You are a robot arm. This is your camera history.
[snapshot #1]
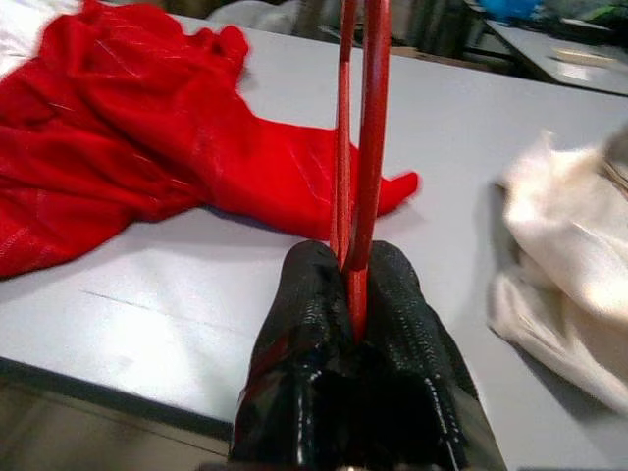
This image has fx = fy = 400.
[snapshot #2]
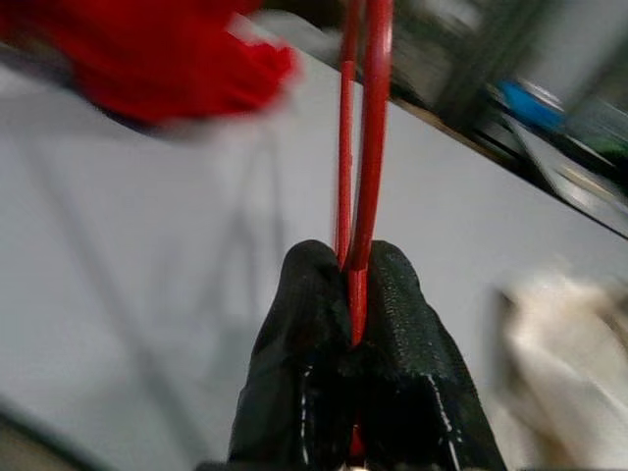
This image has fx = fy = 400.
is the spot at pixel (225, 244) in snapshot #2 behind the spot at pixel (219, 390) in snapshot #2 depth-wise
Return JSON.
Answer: {"estimate": true}
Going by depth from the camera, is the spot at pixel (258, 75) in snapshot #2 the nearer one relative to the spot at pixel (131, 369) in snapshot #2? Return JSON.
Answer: {"estimate": false}
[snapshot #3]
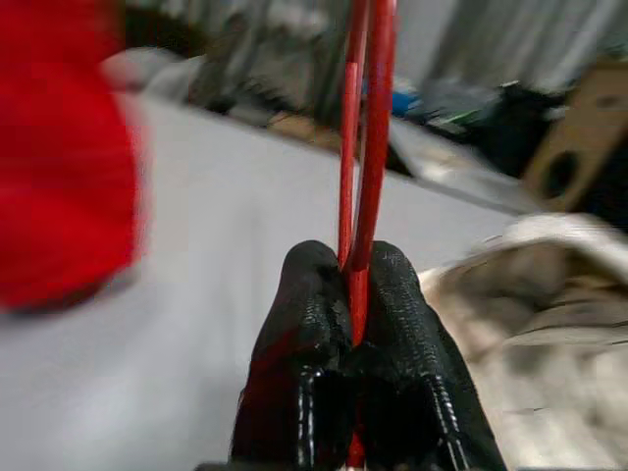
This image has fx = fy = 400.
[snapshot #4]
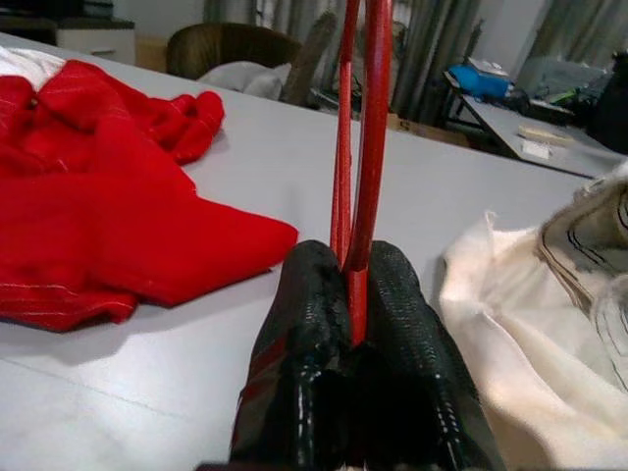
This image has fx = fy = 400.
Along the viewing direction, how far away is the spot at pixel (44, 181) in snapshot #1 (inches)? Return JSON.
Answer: {"estimate_in": 8.0}
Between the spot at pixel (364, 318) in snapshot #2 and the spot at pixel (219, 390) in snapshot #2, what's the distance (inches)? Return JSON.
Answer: {"estimate_in": 4.8}
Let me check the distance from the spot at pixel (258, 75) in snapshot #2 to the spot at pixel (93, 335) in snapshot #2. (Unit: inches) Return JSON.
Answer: {"estimate_in": 11.9}
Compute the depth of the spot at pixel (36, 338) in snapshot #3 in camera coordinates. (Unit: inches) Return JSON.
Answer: {"estimate_in": 9.0}
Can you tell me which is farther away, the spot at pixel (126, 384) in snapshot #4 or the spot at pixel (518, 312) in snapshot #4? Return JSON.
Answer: {"estimate": "spot at pixel (518, 312) in snapshot #4"}
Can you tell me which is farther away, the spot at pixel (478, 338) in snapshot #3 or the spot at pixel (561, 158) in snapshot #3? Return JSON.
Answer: {"estimate": "spot at pixel (561, 158) in snapshot #3"}
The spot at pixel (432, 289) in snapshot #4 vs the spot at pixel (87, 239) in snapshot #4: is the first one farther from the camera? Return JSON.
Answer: {"estimate": true}
